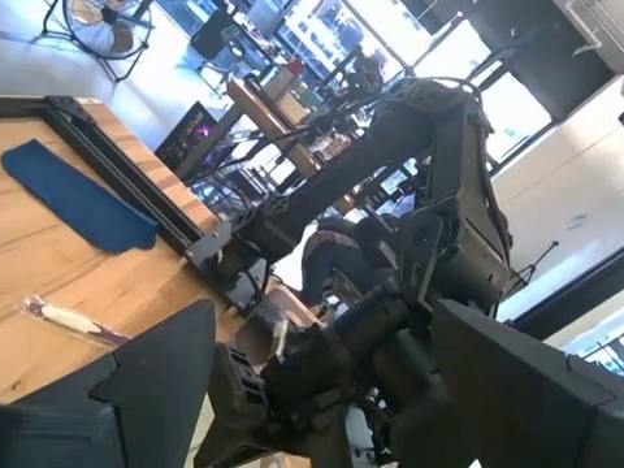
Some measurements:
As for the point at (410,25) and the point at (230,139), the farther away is the point at (410,25).
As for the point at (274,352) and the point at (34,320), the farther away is the point at (274,352).
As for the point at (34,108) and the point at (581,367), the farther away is the point at (34,108).
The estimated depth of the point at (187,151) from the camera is 243.9 cm.
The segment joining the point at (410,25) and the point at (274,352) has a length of 402.1 cm.
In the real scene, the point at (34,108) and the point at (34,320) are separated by 36.2 cm, point to point.
